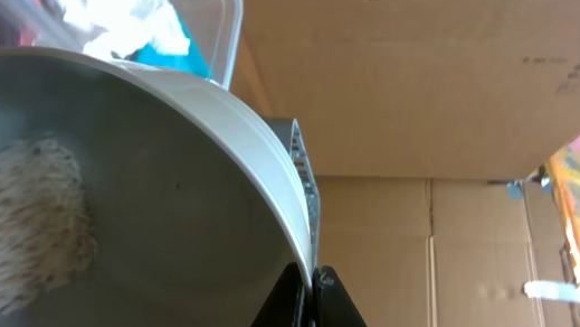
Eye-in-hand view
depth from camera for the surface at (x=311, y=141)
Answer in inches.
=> 42 in.
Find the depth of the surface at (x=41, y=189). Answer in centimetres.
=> I'd say 13 cm.
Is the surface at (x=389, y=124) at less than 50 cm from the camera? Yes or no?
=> No
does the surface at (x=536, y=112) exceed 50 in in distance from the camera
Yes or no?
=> No
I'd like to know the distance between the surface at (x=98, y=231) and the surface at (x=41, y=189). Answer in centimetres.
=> Roughly 3 cm.
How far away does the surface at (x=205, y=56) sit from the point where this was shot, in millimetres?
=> 308 mm or so.
